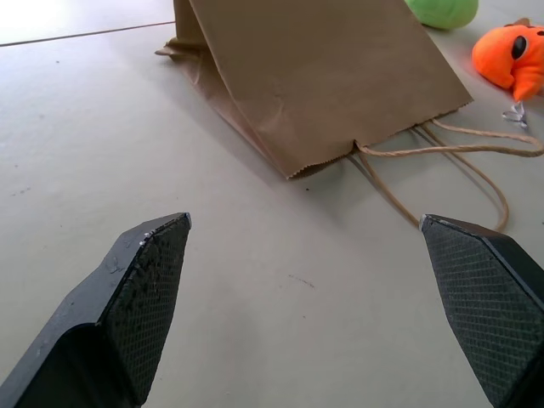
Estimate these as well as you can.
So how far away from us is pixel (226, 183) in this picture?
Around 0.189m

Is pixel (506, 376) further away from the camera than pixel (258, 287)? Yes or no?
No

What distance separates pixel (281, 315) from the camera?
Around 0.147m

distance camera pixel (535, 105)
Around 0.324m

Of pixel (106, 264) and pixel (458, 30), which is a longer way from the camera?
Pixel (458, 30)

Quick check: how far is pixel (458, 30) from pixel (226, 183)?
Around 0.380m

